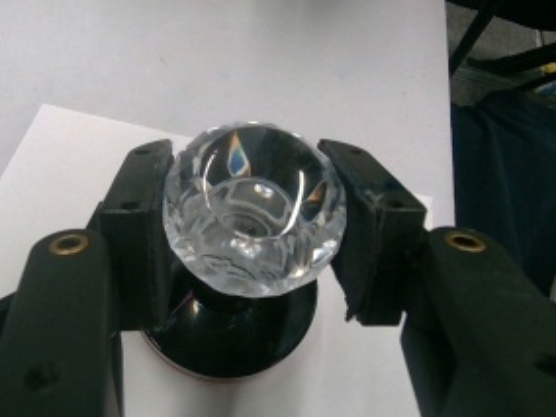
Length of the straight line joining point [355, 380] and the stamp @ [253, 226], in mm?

72 millimeters

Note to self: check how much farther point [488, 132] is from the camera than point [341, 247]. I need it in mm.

196 millimeters

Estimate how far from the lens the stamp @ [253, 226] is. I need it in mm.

85 millimeters

